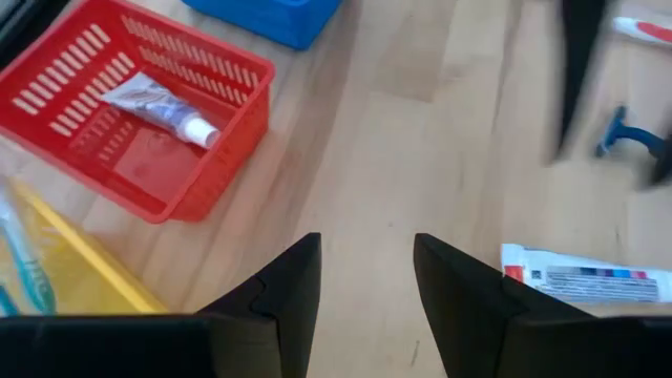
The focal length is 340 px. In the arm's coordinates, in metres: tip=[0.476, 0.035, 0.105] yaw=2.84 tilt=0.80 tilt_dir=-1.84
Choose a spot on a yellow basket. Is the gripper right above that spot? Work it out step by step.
Yellow basket: pixel (97, 288)
Where the gripper would land: (362, 301)
Gap right in the picture ≈ -0.156 m
Gap up in the picture ≈ 0.006 m
Picture right, in the arm's axes = (cos(yaw), sin(yaw)) = (cos(2.84), sin(2.84)) = (-0.955, 0.297)
Picture up, in the arm's axes = (-sin(yaw), cos(yaw)) = (-0.297, -0.955)
Move = gap right · picture right + gap up · picture up = -0.156 · (-0.955, 0.297) + 0.006 · (-0.297, -0.955) = (0.147, -0.052) m
Target = tip + move = (0.476, 0.035) + (0.147, -0.052) = (0.623, -0.017) m
Length of the move = √(0.147² + (-0.052)²) = 0.156 m
Lined up (within 0.02 m)? 0.156 ≥ 0.02, so no
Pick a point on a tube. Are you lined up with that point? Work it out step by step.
Tube: pixel (141, 96)
Where the gripper would land: (362, 301)
Gap right in the picture ≈ -0.158 m
Gap up in the picture ≈ 0.141 m
Picture right, in the arm's axes = (cos(yaw), sin(yaw)) = (cos(2.84), sin(2.84)) = (-0.955, 0.297)
Picture up, in the arm's axes = (-sin(yaw), cos(yaw)) = (-0.297, -0.955)
Move = gap right · picture right + gap up · picture up = -0.158 · (-0.955, 0.297) + 0.141 · (-0.297, -0.955) = (0.109, -0.182) m
Target = tip + move = (0.476, 0.035) + (0.109, -0.182) = (0.585, -0.147) m
Length of the move = √(0.109² + (-0.182)²) = 0.212 m
Lined up (within 0.02 m)? 0.212 ≥ 0.02, so no
